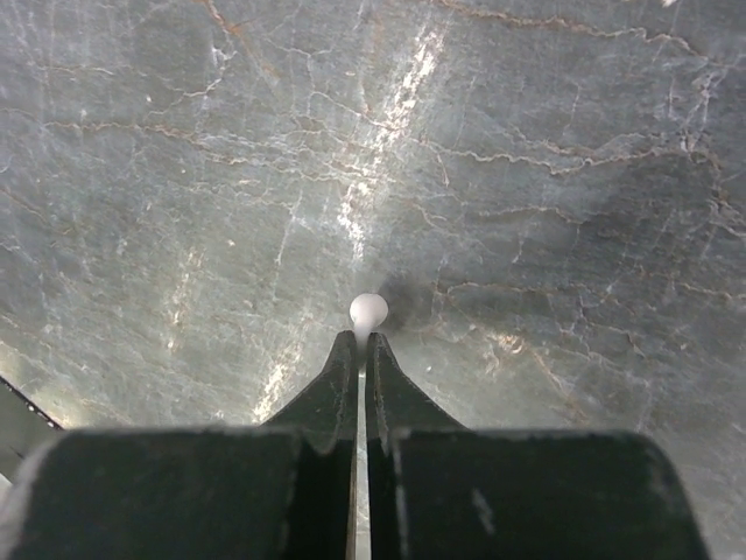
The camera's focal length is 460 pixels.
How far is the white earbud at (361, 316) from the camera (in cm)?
15.8
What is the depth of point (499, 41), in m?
0.120
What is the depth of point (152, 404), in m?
0.253
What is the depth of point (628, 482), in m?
0.032
